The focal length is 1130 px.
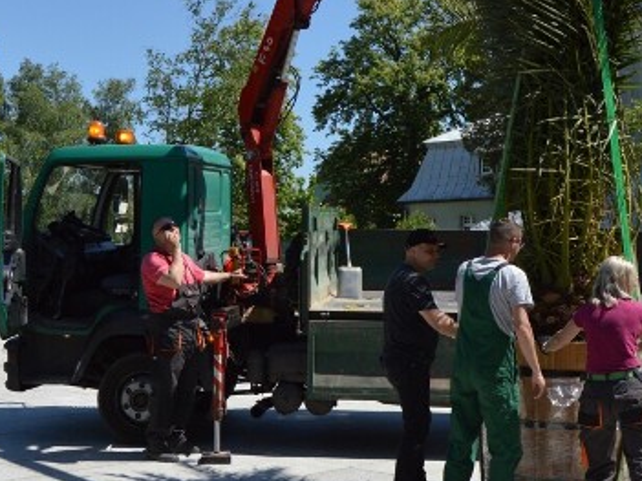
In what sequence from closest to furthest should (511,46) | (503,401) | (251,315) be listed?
(503,401), (511,46), (251,315)

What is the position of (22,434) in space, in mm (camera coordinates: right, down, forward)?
(-2876, 1861, 11184)

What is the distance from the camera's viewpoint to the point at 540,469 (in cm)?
764

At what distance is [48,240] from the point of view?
1066 centimetres

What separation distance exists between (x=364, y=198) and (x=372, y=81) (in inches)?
233

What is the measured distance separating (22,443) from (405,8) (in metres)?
44.9

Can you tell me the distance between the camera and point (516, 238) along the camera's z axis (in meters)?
7.08

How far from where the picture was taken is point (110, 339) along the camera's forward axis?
34.1 ft

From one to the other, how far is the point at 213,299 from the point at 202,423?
112 cm

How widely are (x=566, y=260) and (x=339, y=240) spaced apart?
12.6 ft

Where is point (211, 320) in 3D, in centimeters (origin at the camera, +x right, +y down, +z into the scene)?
(-95, 69, 991)

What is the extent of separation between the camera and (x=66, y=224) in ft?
35.6

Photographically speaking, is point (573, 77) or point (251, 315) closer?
point (573, 77)

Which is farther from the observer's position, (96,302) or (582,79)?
(96,302)

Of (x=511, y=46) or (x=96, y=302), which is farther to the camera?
(x=96, y=302)

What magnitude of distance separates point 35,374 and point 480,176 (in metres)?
4.41

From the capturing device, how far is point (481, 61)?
871cm

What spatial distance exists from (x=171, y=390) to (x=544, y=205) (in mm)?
3557

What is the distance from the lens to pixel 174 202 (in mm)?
10513

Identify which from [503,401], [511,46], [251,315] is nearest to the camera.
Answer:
[503,401]

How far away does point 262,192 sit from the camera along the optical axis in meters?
11.5

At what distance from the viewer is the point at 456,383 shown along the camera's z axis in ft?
23.4

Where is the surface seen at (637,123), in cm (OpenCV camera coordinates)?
(935, -346, 3306)
